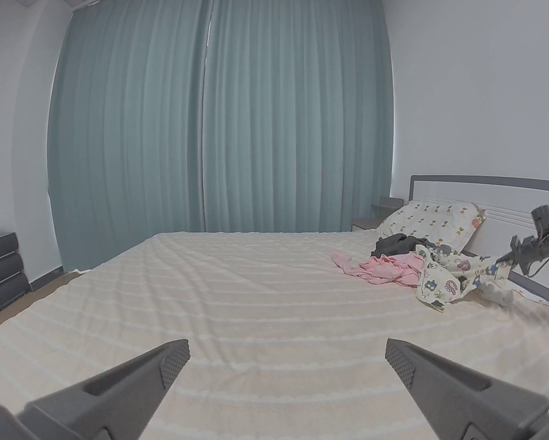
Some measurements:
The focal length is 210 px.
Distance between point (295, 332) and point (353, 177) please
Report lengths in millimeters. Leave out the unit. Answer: 1632
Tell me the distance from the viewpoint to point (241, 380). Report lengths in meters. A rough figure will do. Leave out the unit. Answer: 0.32
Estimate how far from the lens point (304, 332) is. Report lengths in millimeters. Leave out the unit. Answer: 455
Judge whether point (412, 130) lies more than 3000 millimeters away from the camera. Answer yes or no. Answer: no
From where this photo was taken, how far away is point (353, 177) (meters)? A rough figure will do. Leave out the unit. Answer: 1.80
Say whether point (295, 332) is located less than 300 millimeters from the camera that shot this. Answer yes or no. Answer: no
